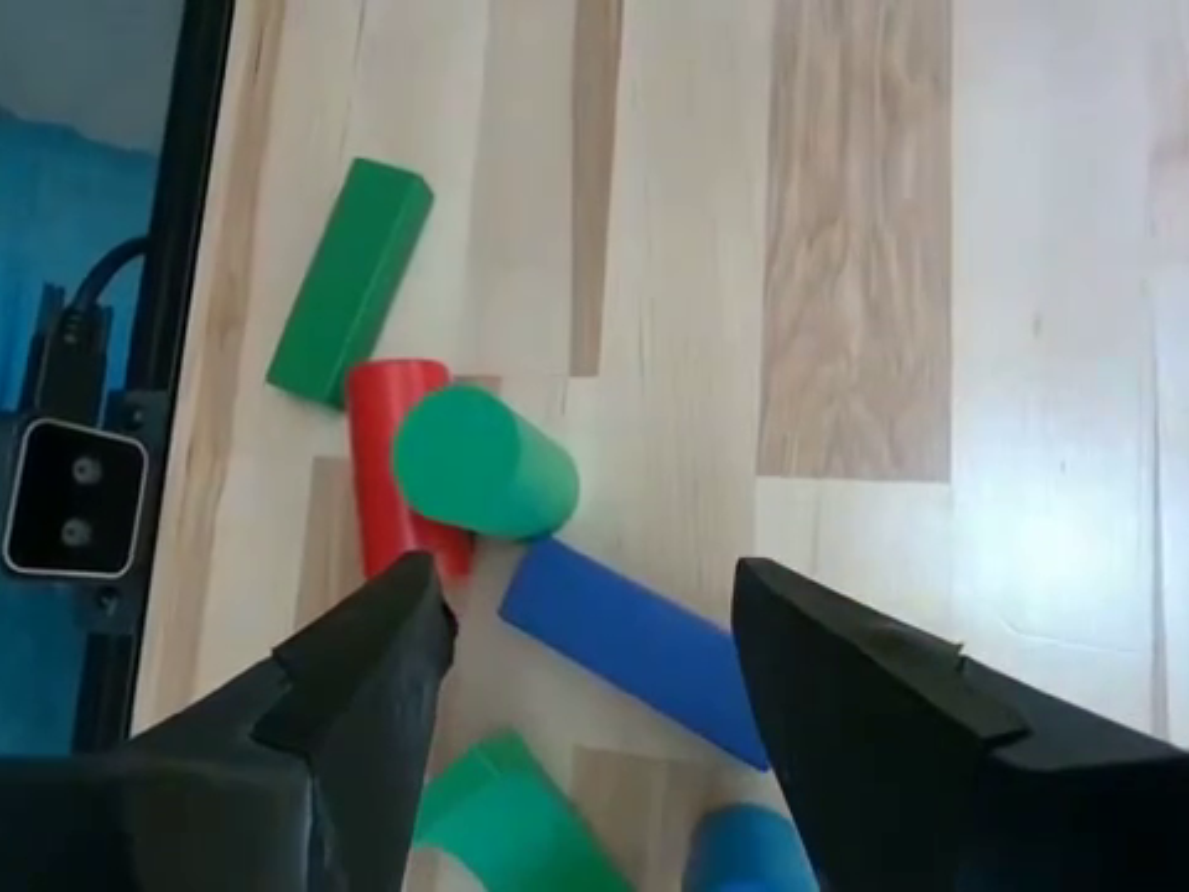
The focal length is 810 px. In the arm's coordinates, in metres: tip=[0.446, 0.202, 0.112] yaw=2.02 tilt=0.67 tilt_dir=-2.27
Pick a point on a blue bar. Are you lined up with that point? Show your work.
Blue bar: pixel (640, 650)
Spot straight below the gripper: (683, 614)
Offset right in the image ≈ -0.010 m
Offset up in the image ≈ -0.010 m
Image right, in the arm's axes = (cos(yaw), sin(yaw)) = (cos(2.02), sin(2.02)) = (-0.434, 0.901)
Image up, in the arm's axes = (-sin(yaw), cos(yaw)) = (-0.901, -0.434)
Move = offset right × image right + offset up × image up = -0.010 × (-0.434, 0.901) + (-0.010) × (-0.901, -0.434) = (0.013, -0.005) m
Goal = tip + move = (0.446, 0.202) + (0.013, -0.005) = (0.459, 0.197) m
Length of the move = √(0.013² + (-0.005)²) = 0.014 m
Lined up (within 0.02 m)? 0.014 < 0.02, so yes
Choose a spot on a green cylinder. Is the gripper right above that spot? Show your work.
Green cylinder: pixel (484, 464)
Spot straight below the gripper: (683, 614)
Offset right in the image ≈ -0.033 m
Offset up in the image ≈ 0.028 m
Image right, in the arm's axes = (cos(yaw), sin(yaw)) = (cos(2.02), sin(2.02)) = (-0.434, 0.901)
Image up, in the arm's axes = (-sin(yaw), cos(yaw)) = (-0.901, -0.434)
Move = offset right × image right + offset up × image up = -0.033 × (-0.434, 0.901) + 0.028 × (-0.901, -0.434) = (-0.011, -0.042) m
Goal = tip + move = (0.446, 0.202) + (-0.011, -0.042) = (0.435, 0.160) m
Length of the move = √((-0.011)² + (-0.042)²) = 0.043 m
Lined up (within 0.02 m)? 0.043 ≥ 0.02, so no
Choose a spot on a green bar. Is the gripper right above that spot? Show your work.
Green bar: pixel (350, 281)
Spot straight below the gripper: (683, 614)
Offset right in the image ≈ -0.090 m
Offset up in the image ≈ 0.097 m
Image right, in the arm's axes = (cos(yaw), sin(yaw)) = (cos(2.02), sin(2.02)) = (-0.434, 0.901)
Image up, in the arm's axes = (-sin(yaw), cos(yaw)) = (-0.901, -0.434)
Move = offset right × image right + offset up × image up = -0.090 × (-0.434, 0.901) + 0.097 × (-0.901, -0.434) = (-0.048, -0.123) m
Goal = tip + move = (0.446, 0.202) + (-0.048, -0.123) = (0.398, 0.079) m
Length of the move = √((-0.048)² + (-0.123)²) = 0.132 m
Lined up (within 0.02 m)? 0.132 ≥ 0.02, so no
